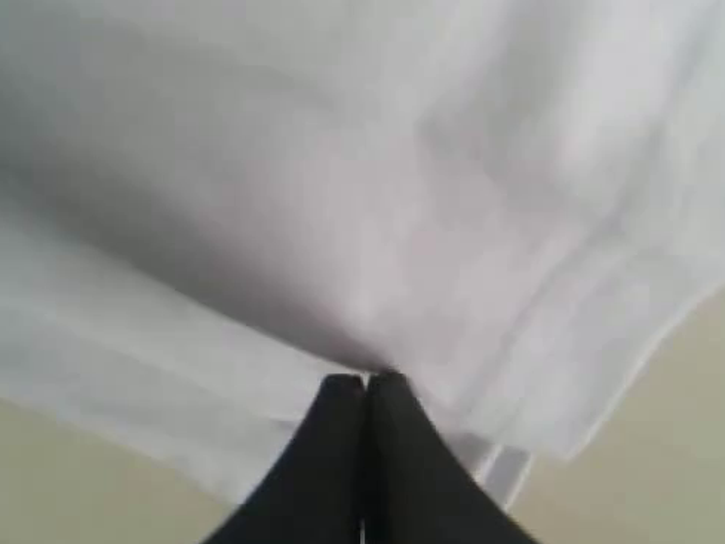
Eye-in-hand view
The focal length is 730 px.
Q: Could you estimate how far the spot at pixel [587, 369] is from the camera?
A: The spot at pixel [587, 369] sits about 168mm away.
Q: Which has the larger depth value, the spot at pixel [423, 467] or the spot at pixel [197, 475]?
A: The more distant is the spot at pixel [197, 475].
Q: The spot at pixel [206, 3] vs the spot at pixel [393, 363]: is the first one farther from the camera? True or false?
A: false
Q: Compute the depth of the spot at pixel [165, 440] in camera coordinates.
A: I'd say 183mm.
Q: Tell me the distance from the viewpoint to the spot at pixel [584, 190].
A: I'd estimate 150mm.
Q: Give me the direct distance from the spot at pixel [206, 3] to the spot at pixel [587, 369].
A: Approximately 113mm.
